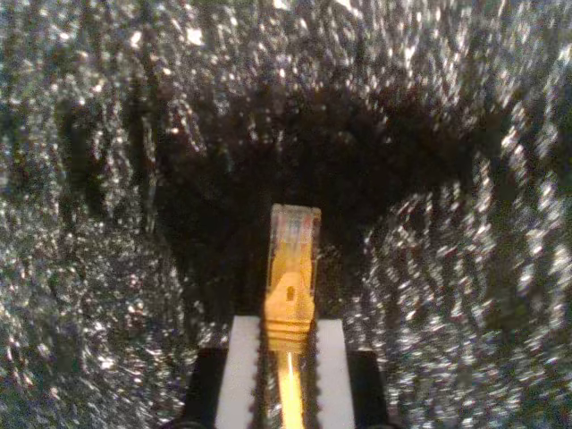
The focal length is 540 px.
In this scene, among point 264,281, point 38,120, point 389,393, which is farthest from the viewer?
point 389,393

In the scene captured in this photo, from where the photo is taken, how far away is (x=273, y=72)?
12.0 centimetres

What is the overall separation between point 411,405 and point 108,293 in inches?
3.73

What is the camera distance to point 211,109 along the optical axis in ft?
0.40

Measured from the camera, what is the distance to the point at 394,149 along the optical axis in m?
0.13

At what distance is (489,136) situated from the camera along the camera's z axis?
0.13 m

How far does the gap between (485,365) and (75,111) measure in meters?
0.13

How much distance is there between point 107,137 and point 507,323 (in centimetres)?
11.7

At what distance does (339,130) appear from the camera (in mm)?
127

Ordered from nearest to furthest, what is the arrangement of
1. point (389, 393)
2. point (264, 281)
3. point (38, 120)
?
point (38, 120)
point (264, 281)
point (389, 393)

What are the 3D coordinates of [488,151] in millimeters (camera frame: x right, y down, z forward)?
(47, -15, 132)

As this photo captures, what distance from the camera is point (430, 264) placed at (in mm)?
145

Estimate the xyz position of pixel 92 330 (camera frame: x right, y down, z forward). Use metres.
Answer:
(-0.052, 0.031, 0.142)

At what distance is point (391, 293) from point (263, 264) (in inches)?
1.43

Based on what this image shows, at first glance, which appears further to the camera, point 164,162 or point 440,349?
point 440,349

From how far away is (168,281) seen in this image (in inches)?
5.43

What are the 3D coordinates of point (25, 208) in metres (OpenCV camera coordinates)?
(-0.062, -0.001, 0.127)

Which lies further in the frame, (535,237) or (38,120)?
(535,237)

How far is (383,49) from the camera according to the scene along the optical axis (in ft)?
0.39

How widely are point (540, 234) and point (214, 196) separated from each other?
0.278ft

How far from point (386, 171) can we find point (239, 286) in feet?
0.16

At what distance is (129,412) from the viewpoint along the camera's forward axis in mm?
156

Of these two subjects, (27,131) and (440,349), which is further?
(440,349)
